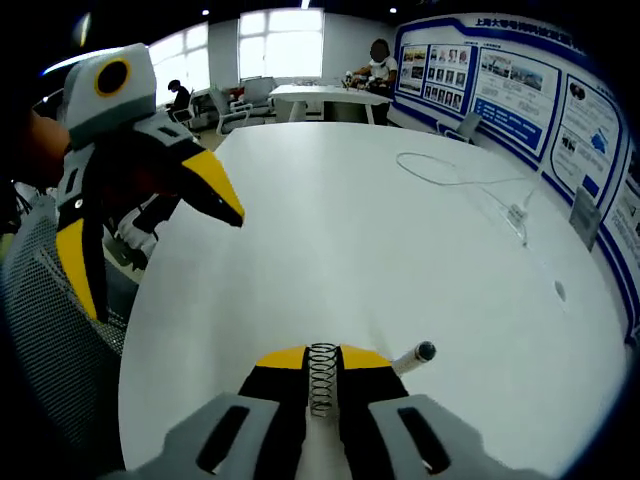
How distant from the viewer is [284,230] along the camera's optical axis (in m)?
0.231

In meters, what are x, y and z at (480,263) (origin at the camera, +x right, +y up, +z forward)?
(0.196, -0.020, 0.211)

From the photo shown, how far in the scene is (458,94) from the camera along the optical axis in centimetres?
183.7

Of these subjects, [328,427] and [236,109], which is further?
[236,109]

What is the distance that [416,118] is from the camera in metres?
2.977

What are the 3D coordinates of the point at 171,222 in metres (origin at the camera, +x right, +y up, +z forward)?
(-0.210, 0.034, 0.234)

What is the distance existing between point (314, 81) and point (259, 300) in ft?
14.359

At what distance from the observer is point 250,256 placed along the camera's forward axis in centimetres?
20.3

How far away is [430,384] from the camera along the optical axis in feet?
0.402

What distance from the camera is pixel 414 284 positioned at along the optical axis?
0.621 ft

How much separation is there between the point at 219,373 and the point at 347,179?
0.304 metres

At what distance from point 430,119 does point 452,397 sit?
3697 millimetres

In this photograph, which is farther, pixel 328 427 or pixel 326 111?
pixel 326 111

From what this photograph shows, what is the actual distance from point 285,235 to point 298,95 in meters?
1.946

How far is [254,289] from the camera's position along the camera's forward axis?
0.581 ft

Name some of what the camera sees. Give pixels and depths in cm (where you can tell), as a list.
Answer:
- small coiled spring (322, 380)
- short upright metal pin (415, 354): 9.3 cm

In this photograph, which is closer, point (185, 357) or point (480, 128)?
point (185, 357)

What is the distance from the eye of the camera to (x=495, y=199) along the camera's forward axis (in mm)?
340
